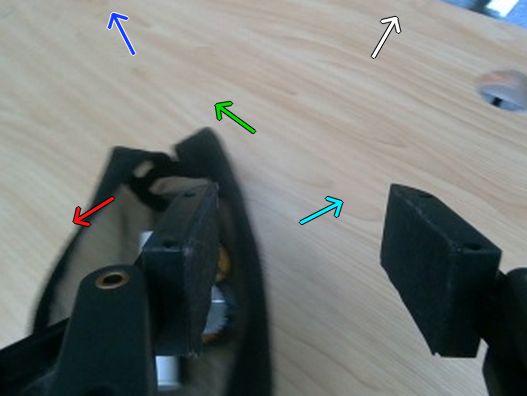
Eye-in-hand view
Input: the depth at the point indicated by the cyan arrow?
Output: About 26.2cm
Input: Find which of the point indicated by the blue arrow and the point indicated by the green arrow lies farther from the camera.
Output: The point indicated by the blue arrow
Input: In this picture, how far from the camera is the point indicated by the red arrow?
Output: About 26.7cm
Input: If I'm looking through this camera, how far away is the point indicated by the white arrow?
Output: About 36.5cm
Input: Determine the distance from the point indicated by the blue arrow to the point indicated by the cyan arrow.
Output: About 31.8cm
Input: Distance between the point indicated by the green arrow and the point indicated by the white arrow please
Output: About 20.0cm
